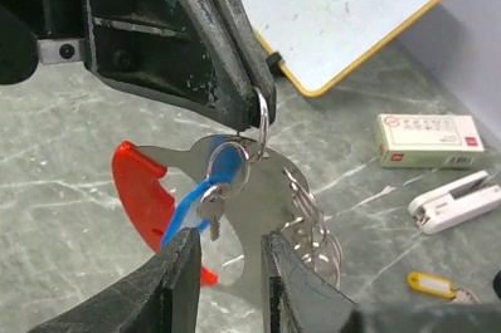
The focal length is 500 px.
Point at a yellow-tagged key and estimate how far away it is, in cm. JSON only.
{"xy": [429, 283], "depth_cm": 48.3}
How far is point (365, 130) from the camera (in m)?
0.60
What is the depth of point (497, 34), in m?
0.59
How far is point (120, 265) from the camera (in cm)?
47.1
